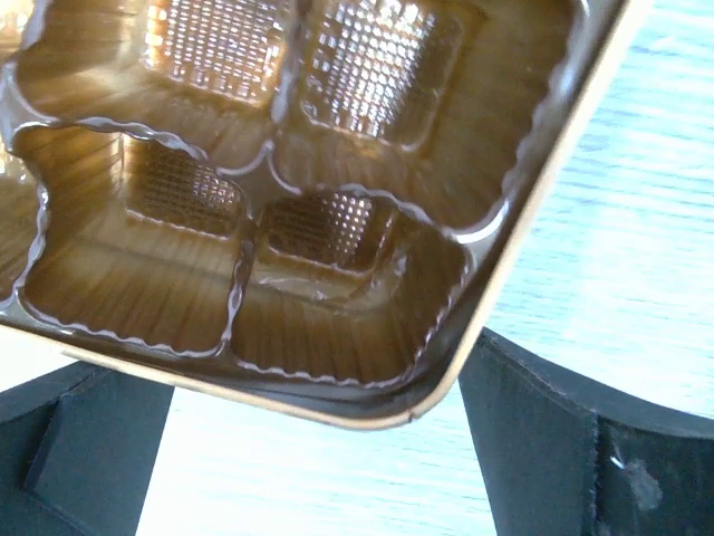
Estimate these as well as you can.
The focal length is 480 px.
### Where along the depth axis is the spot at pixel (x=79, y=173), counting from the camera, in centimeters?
10.6cm.

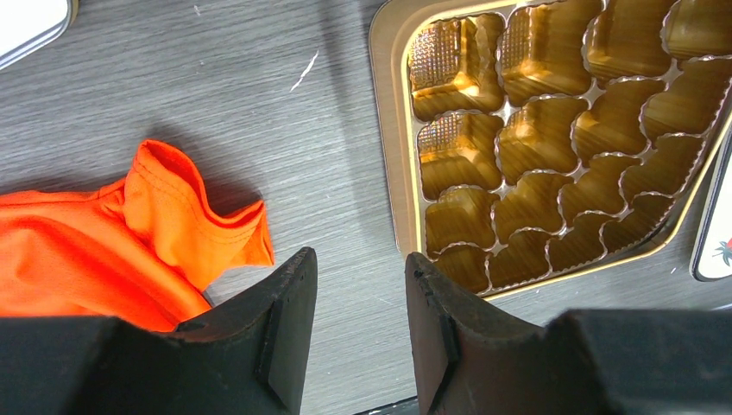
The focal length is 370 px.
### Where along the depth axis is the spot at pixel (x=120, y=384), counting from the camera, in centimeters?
3.6cm.

